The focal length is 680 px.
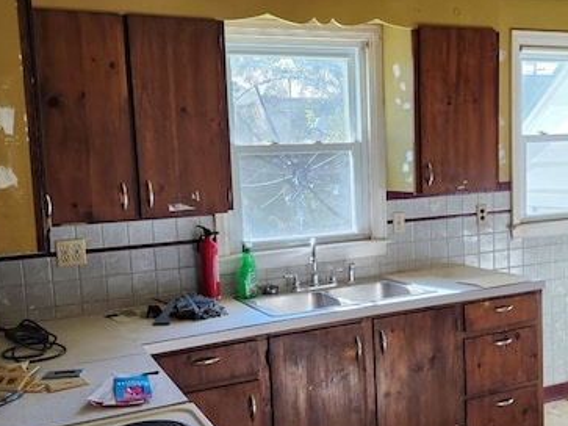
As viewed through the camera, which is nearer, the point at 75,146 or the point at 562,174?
the point at 75,146

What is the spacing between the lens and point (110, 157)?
2.69 meters

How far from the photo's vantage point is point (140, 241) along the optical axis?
9.73 feet

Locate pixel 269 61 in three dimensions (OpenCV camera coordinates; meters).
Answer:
(-0.06, -0.71, 3.25)

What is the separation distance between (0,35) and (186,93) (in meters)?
1.24

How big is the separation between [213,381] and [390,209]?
1.40 meters

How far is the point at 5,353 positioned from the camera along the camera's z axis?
2.34 metres

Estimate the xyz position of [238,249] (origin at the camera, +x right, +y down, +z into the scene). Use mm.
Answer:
(-208, 172, 3177)

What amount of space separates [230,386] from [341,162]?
1363mm

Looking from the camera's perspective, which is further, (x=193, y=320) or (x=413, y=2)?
(x=413, y=2)

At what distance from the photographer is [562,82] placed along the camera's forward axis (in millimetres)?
3981

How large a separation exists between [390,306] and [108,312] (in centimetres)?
118

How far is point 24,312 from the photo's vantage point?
279cm

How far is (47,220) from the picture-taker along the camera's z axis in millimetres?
1764

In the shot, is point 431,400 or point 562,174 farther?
point 562,174

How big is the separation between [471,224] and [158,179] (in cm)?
179

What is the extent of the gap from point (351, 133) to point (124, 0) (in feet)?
4.18

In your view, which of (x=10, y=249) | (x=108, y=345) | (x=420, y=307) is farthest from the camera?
(x=420, y=307)

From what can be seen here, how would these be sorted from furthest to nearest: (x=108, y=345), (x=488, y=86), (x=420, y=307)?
1. (x=488, y=86)
2. (x=420, y=307)
3. (x=108, y=345)

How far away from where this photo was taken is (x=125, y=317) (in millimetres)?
2782

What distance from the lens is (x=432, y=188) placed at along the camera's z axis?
3.32m

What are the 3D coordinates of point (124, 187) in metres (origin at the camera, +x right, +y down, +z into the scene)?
(-0.62, -0.10, 2.72)

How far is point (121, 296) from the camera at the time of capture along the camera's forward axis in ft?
9.66
